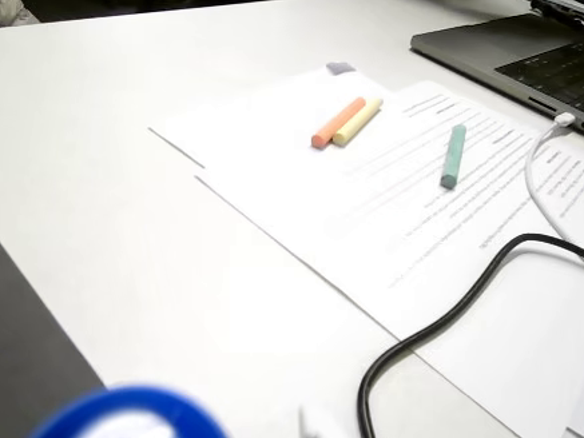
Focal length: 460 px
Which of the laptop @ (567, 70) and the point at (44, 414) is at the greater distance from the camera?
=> laptop @ (567, 70)
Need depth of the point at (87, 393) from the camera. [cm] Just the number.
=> 14.9
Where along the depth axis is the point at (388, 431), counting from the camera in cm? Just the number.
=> 16.3
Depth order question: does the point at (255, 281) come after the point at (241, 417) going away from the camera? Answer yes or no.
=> Yes
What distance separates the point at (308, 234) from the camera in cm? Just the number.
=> 22.6
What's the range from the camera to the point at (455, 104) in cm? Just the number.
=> 37.7
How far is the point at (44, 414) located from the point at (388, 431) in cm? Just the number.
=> 11.2
